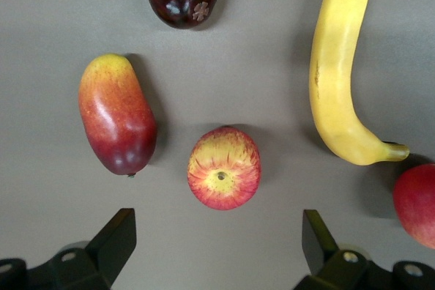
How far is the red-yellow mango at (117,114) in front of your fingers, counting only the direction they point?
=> 9.9 cm
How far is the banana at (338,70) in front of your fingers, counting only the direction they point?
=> 8.6 cm
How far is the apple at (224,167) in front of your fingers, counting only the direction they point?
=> 8.5 cm
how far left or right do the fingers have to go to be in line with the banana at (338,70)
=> 9.7 cm right
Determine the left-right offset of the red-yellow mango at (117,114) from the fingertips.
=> 9.9 cm left
